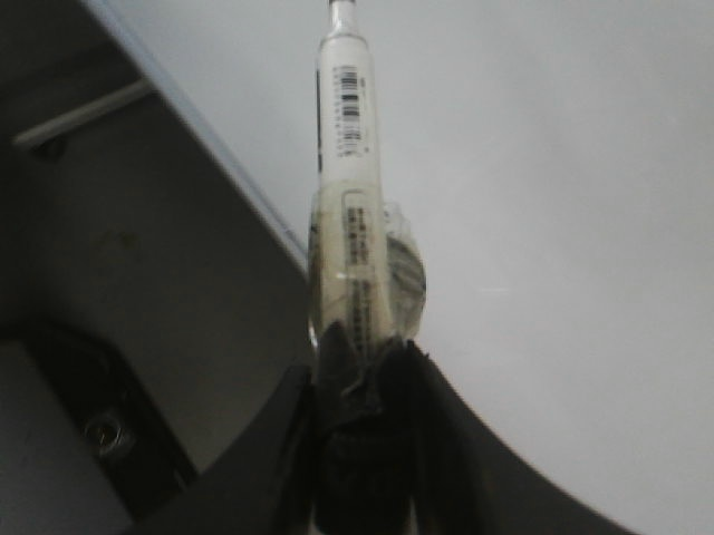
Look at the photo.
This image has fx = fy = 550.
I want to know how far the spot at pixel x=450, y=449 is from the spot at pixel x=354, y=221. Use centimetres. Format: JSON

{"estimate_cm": 5.8}

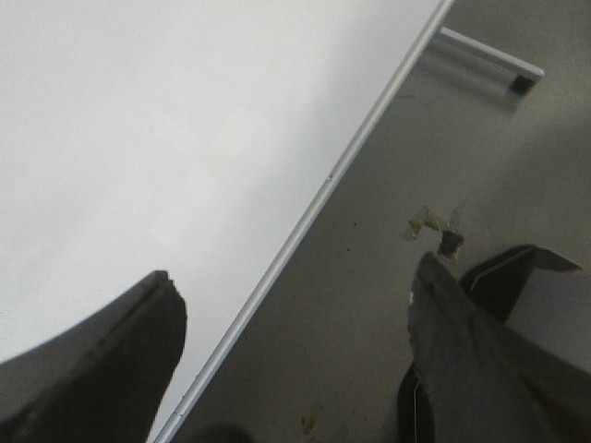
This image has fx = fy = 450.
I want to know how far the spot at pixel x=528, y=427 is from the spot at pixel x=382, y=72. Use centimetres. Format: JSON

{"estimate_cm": 46.5}

